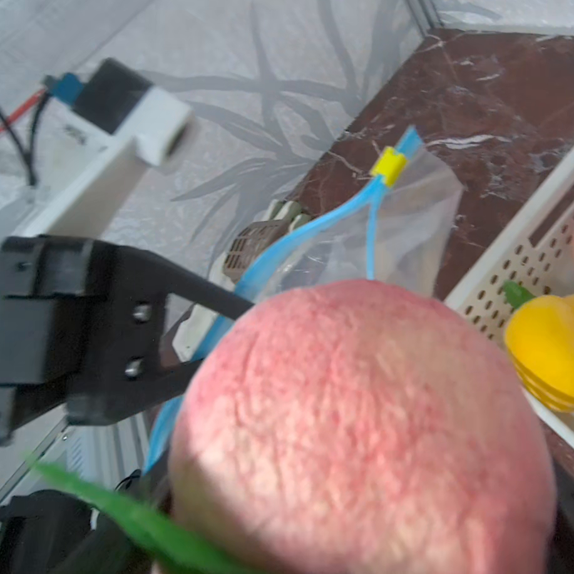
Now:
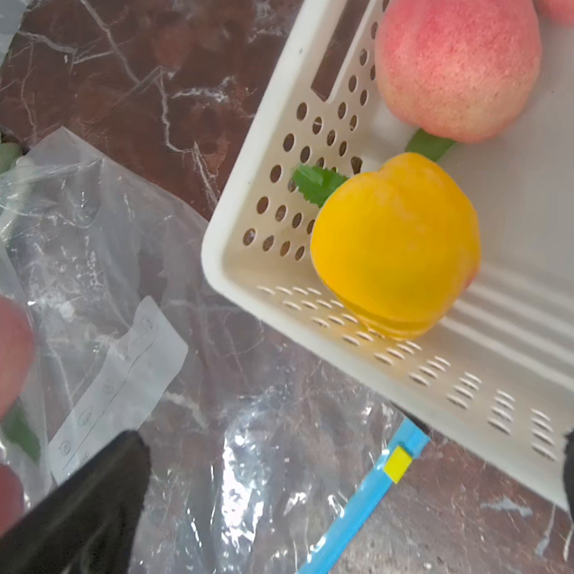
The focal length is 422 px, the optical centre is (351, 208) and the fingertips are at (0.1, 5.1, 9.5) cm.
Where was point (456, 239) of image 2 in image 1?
out of view
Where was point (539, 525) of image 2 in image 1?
out of view
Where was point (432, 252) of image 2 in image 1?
out of view
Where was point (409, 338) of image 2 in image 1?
[557, 407]
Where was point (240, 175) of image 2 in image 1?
[473, 275]
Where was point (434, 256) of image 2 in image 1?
out of view
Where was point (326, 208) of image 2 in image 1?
[519, 310]
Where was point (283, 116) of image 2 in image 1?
[507, 249]
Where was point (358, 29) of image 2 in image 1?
[565, 212]
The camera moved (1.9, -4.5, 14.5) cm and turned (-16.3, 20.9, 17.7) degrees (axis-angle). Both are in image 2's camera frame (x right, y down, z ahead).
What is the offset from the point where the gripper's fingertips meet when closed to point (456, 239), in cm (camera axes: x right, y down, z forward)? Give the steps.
Match in image 1: out of view, so can't triangulate
Depth ≈ 16.6 cm
Right of the camera = (x - centre x) * depth / focal length = (456 - 351) * 16.6 / 422 = 4.1 cm
Down from the camera = (y - centre y) * depth / focal length = (239 - 208) * 16.6 / 422 = 1.2 cm
Offset = (right, down, depth) - fingertips = (4.1, 1.2, 16.6) - (0.1, 5.1, 9.5) = (4.0, -3.9, 7.1) cm
Is that point where the fingertips would close? no
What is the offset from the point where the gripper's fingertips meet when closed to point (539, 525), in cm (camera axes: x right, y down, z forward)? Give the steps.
Match in image 1: out of view, so can't triangulate
Depth ≈ 18.8 cm
Right of the camera ≈ 8.4 cm
Down from the camera ≈ 13.2 cm
Offset = (right, down, depth) - fingertips = (8.4, 13.2, 18.8) - (0.1, 5.1, 9.5) = (8.3, 8.1, 9.3) cm
Is that point where the fingertips would close? no
